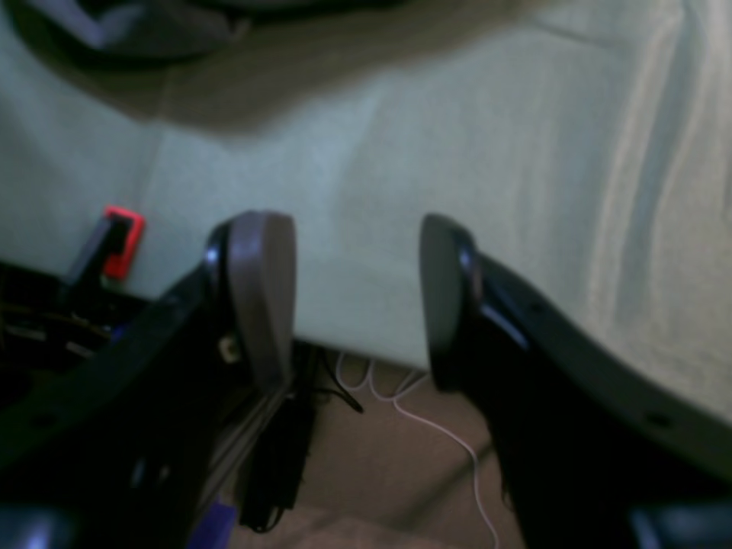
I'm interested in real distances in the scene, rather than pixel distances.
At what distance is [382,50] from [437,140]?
0.176 ft

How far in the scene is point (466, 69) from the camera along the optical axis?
21.3cm

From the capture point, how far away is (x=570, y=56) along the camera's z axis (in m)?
0.214

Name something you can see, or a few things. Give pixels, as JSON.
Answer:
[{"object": "white cord", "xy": [460, 441]}]

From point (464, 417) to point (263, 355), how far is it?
92.3cm

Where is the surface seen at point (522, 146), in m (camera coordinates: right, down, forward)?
(0.079, -0.065, 0.213)

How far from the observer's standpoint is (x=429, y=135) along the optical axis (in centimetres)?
21.2

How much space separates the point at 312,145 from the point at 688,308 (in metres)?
0.204

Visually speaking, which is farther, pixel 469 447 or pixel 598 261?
pixel 469 447

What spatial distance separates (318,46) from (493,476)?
0.959m

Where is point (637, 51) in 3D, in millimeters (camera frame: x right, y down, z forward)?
(138, -113, 215)

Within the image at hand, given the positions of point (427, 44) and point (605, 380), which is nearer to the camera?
point (605, 380)

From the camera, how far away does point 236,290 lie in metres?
0.080

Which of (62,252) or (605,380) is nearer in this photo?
(605,380)

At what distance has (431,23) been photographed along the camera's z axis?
21.4cm

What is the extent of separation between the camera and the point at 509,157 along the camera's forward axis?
0.213 m

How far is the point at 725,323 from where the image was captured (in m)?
0.209

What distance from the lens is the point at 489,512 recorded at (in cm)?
92.6
